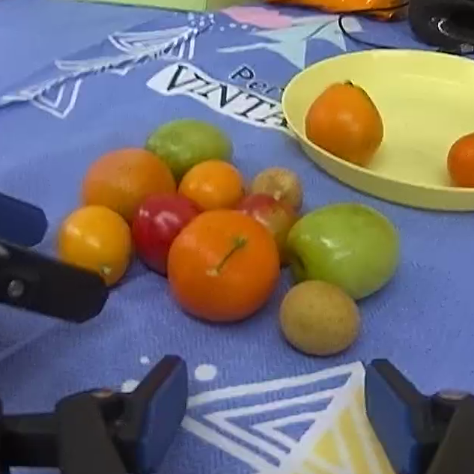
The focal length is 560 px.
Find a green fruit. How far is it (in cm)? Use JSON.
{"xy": [348, 244], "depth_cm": 20.2}
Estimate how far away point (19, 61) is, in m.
0.435
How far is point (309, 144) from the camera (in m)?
0.293
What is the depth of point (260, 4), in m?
0.562
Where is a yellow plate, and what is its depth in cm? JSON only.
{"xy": [431, 99], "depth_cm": 37.4}
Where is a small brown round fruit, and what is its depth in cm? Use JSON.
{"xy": [319, 319], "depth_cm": 18.1}
